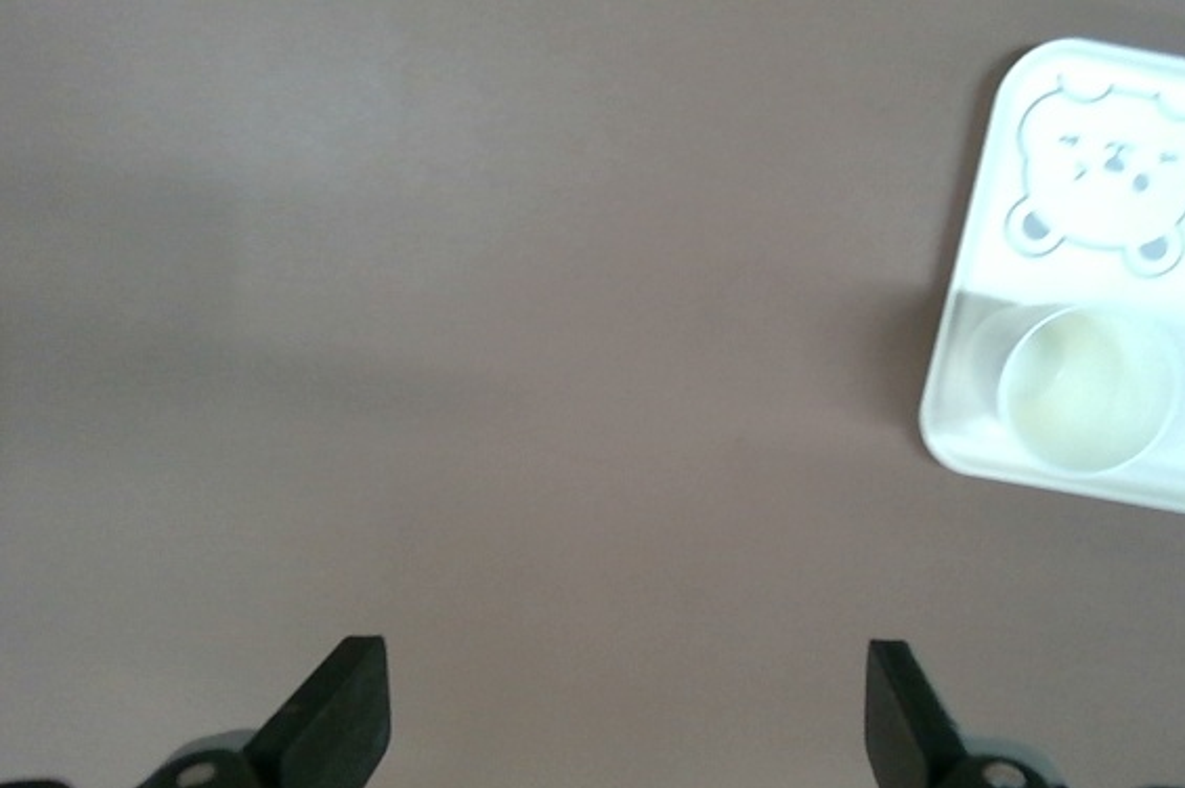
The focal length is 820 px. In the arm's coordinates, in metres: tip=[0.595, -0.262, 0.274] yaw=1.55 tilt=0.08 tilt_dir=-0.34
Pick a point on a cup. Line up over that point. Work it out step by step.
Cup: pixel (1079, 378)
Spot straight below the gripper: (672, 407)
Error right in the image ≈ 0.215 m
Error up in the image ≈ 0.014 m
Image right, in the arm's axes = (cos(yaw), sin(yaw)) = (cos(1.55), sin(1.55)) = (0.021, 1.000)
Image up, in the arm's axes = (-sin(yaw), cos(yaw)) = (-1.000, 0.021)
Move = error right × image right + error up × image up = 0.215 × (0.021, 1.000) + 0.014 × (-1.000, 0.021) = (-0.009, 0.215) m
Goal = tip + move = (0.595, -0.262) + (-0.009, 0.215) = (0.586, -0.047) m
Distance to move = √((-0.009)² + 0.215²) = 0.215 m
Lined up before the move (within 0.02 m)? 0.215 ≥ 0.02, so no
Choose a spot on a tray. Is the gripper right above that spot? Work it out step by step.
Tray: pixel (1158, 193)
Spot straight below the gripper: (672, 407)
Error right in the image ≈ 0.249 m
Error up in the image ≈ 0.109 m
Image right, in the arm's axes = (cos(yaw), sin(yaw)) = (cos(1.55), sin(1.55)) = (0.021, 1.000)
Image up, in the arm's axes = (-sin(yaw), cos(yaw)) = (-1.000, 0.021)
Move = error right × image right + error up × image up = 0.249 × (0.021, 1.000) + 0.109 × (-1.000, 0.021) = (-0.104, 0.251) m
Goal = tip + move = (0.595, -0.262) + (-0.104, 0.251) = (0.491, -0.011) m
Distance to move = √((-0.104)² + 0.251²) = 0.272 m
Lined up (within 0.02 m)? 0.272 ≥ 0.02, so no
